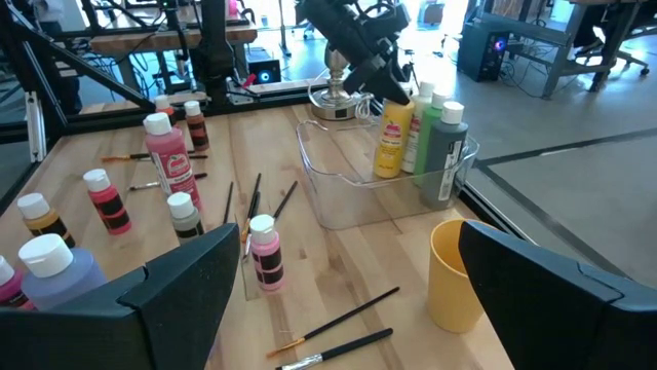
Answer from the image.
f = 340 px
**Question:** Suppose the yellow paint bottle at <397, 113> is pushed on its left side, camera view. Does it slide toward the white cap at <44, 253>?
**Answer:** no

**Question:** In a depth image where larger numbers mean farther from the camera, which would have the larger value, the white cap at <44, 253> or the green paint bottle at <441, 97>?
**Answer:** the green paint bottle

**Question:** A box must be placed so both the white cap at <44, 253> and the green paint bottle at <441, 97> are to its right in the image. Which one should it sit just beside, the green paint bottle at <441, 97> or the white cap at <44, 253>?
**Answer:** the white cap

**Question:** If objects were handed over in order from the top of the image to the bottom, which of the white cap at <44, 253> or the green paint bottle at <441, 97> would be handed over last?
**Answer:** the white cap

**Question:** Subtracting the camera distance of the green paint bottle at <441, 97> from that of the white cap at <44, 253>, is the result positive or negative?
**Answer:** negative

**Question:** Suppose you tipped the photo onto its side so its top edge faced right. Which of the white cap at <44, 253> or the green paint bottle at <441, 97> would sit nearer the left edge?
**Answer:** the white cap

